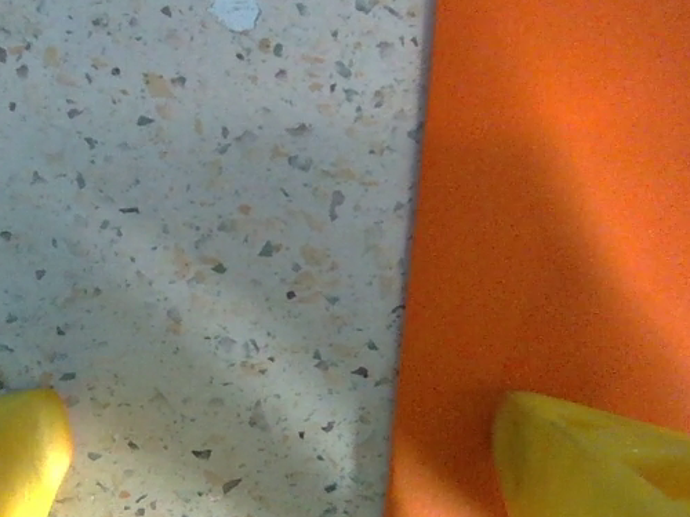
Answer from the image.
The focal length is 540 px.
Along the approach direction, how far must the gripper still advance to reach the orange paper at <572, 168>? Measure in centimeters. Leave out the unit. 1.9
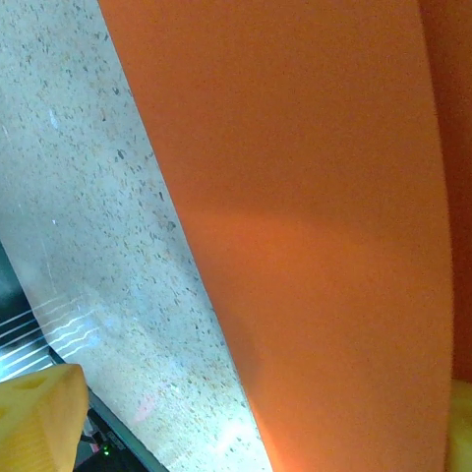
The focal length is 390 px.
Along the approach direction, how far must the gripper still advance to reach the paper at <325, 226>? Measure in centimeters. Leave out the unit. 1.7
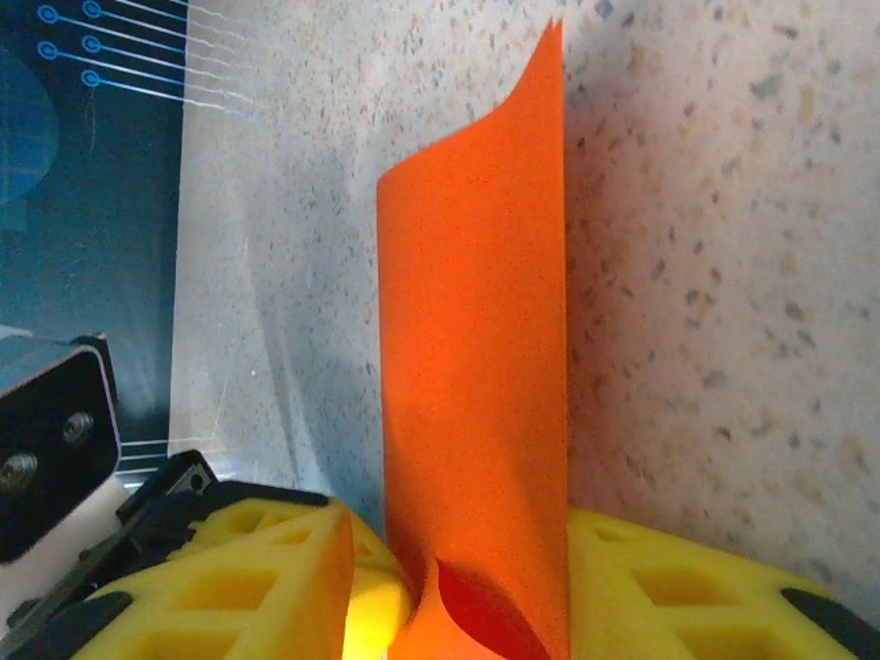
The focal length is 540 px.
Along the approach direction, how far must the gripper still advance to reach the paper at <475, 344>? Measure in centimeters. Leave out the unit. 4.3
